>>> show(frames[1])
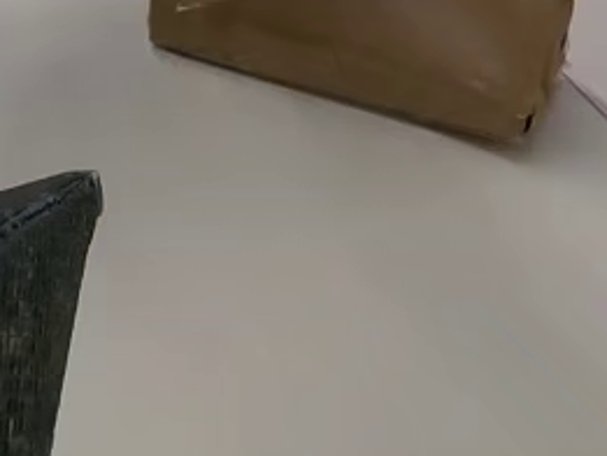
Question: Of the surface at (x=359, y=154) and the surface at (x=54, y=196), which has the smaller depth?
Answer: The surface at (x=54, y=196) is the nearer one.

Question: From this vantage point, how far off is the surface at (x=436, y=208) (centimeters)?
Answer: It's 37.8 centimeters away.

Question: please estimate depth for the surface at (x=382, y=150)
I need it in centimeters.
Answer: Around 41.1 centimeters.

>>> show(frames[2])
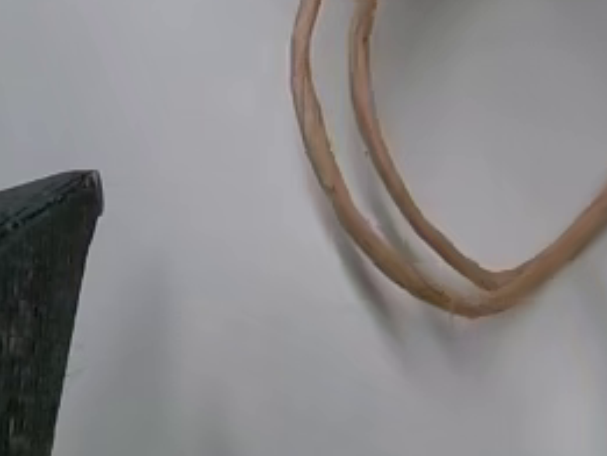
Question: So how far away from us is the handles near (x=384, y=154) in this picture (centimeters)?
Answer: I'd estimate 15.5 centimeters.

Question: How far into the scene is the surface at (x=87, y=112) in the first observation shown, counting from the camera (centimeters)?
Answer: Close to 41.1 centimeters.

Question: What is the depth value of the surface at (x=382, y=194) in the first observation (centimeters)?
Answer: 38.3 centimeters or so.

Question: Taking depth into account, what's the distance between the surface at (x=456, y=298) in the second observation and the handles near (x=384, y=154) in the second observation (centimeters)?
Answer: Best guess: 2.7 centimeters.

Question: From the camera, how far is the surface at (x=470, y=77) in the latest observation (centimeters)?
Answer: Its depth is about 16.4 centimeters.

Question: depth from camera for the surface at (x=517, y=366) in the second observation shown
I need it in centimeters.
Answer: 14.8 centimeters from the camera.

